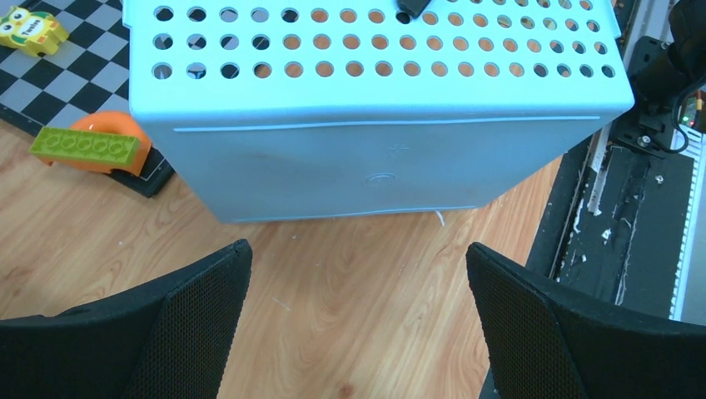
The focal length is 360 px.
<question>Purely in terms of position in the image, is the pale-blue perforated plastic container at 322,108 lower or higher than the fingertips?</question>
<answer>The pale-blue perforated plastic container at 322,108 is higher in the image.</answer>
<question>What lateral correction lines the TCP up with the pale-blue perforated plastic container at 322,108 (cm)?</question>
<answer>2 cm to the left or so.</answer>
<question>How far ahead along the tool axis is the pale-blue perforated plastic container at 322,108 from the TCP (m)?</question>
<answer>Approximately 0.06 m.</answer>
